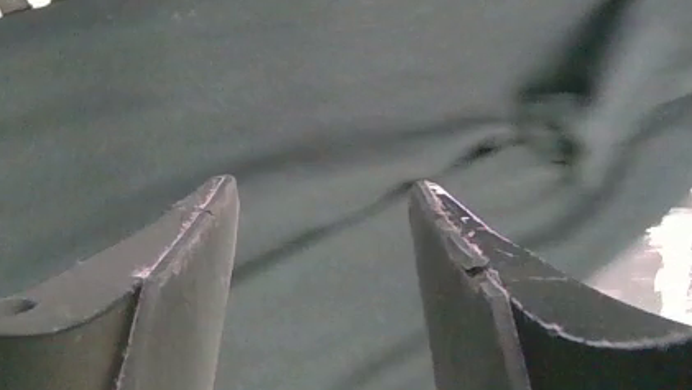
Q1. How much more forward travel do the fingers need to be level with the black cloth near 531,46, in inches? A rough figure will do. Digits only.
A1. 7

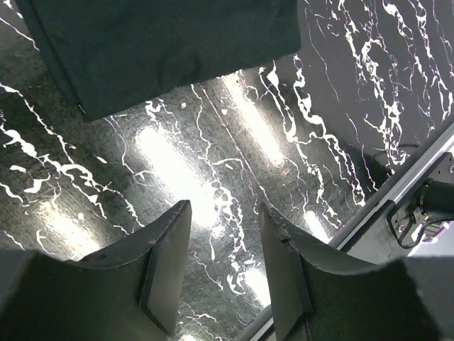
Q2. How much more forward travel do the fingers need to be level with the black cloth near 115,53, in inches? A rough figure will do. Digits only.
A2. 7

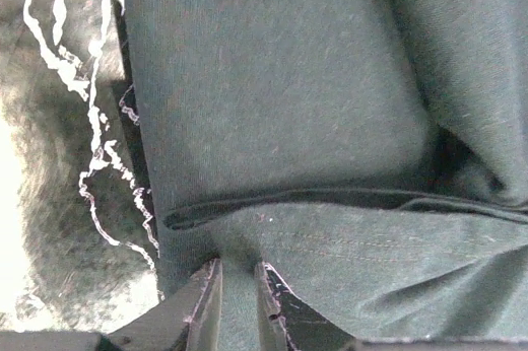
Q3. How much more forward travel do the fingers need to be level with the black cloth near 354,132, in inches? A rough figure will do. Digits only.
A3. 2

